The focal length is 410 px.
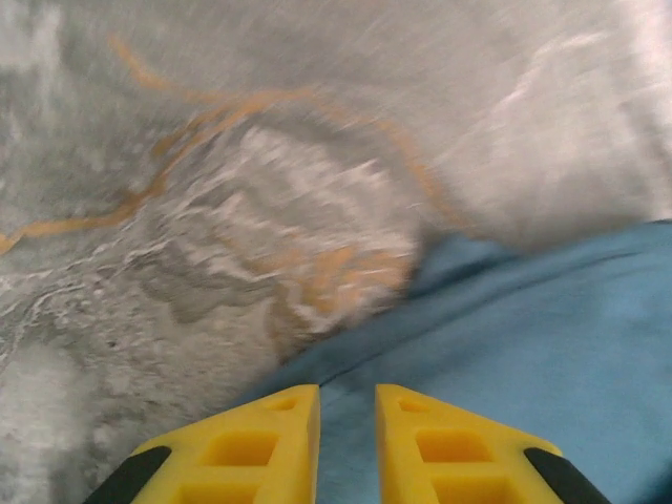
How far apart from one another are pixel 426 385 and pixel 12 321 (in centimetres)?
8.9

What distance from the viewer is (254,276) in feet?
0.289

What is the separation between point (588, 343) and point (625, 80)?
82mm

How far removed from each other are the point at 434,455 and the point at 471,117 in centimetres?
7.9

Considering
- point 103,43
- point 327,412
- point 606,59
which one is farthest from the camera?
point 606,59

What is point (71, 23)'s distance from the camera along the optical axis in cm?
6.8

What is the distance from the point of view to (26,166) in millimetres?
69

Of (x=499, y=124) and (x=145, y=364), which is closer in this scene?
(x=145, y=364)

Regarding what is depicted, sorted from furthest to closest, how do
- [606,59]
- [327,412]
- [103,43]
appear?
[606,59] > [327,412] > [103,43]

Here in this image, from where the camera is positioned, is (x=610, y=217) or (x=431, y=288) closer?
(x=431, y=288)

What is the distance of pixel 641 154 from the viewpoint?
0.135 metres

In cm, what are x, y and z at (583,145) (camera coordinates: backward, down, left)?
(-12.3, -3.2, -7.3)

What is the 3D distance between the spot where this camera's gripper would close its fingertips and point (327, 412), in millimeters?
7

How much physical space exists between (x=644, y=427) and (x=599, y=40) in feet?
0.400

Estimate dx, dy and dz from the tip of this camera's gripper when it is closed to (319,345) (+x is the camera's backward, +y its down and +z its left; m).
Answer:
(-0.005, -0.013, 0.006)

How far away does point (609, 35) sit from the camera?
120 millimetres

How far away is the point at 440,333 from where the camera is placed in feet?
0.345

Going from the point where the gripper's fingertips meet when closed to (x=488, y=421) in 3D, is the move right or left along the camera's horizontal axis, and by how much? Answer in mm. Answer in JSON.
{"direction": "right", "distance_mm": 25}

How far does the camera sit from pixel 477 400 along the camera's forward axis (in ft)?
0.357

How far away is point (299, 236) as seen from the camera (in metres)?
0.091

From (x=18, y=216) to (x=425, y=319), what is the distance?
0.087 meters

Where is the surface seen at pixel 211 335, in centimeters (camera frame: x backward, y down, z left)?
(-8.7, 1.7, 2.7)

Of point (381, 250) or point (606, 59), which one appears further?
point (606, 59)

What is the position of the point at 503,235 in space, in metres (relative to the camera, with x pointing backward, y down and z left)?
(-0.116, -0.005, -0.046)

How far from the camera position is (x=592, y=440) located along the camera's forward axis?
0.414 ft

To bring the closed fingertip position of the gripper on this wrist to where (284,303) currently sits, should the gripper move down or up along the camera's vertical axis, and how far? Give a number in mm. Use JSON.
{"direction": "up", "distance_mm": 24}

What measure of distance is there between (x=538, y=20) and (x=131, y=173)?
0.107 metres
